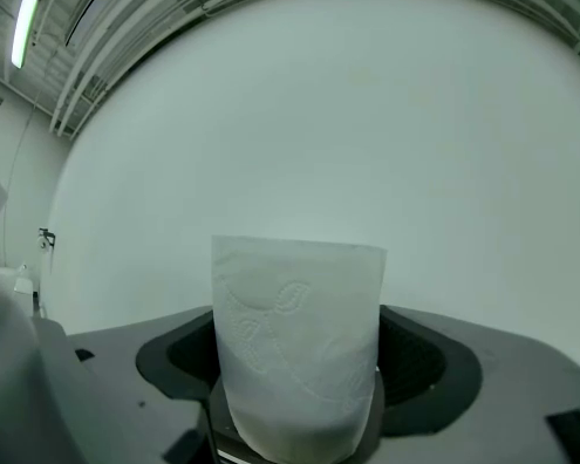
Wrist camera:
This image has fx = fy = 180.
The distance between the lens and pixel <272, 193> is 23.8 centimetres.
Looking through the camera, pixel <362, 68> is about 23.9 centimetres away.
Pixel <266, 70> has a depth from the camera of 30.3 centimetres.
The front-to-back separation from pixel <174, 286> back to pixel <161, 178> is 5.3 centimetres.
